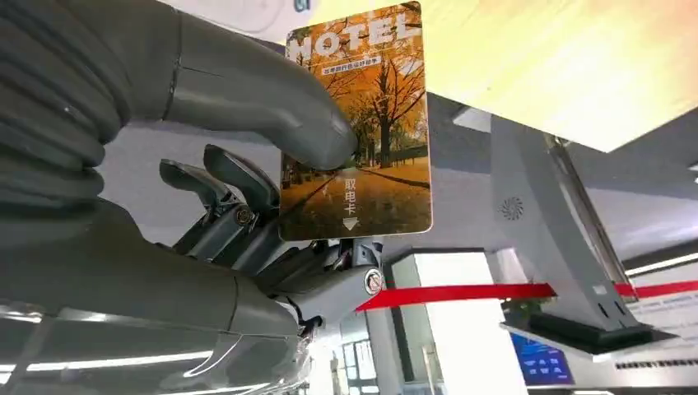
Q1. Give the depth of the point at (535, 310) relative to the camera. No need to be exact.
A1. Roughly 133 centimeters from the viewpoint.

